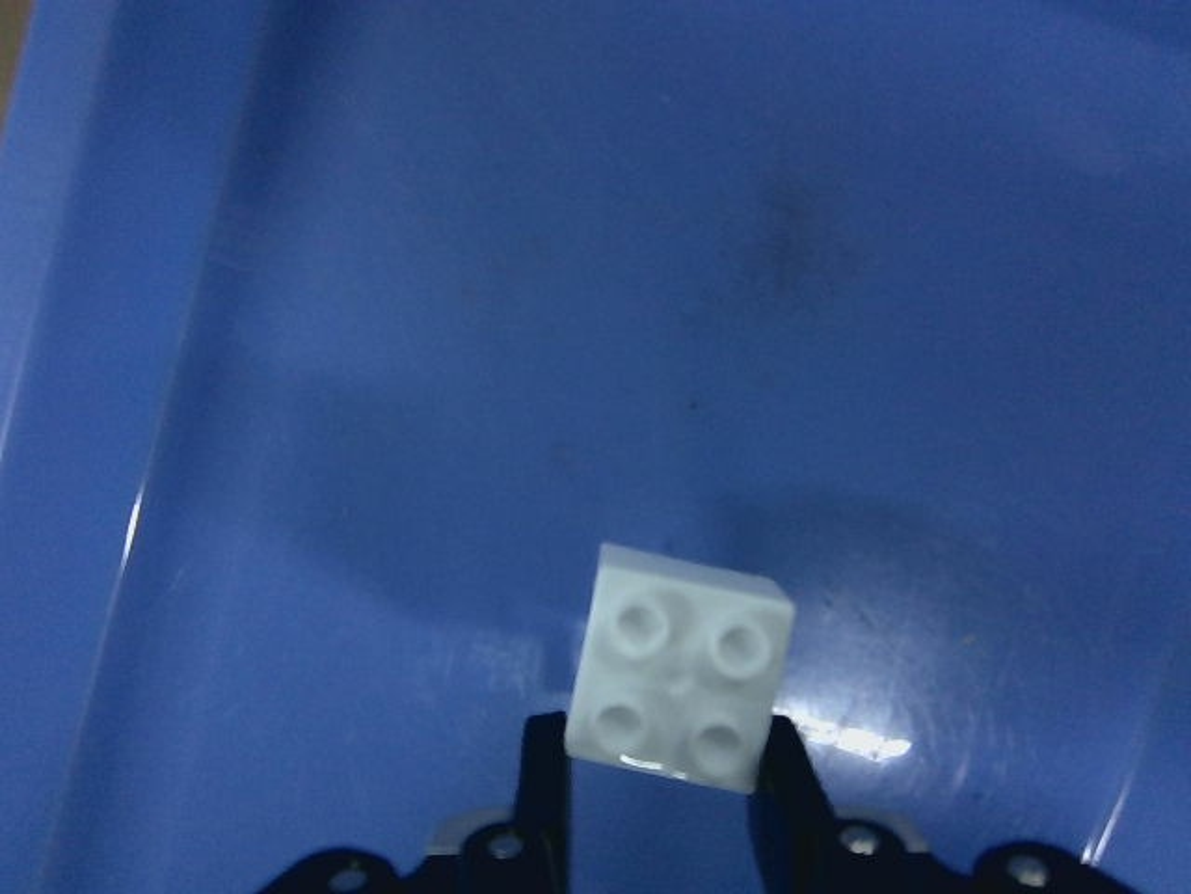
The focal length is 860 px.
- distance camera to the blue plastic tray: 17.3cm
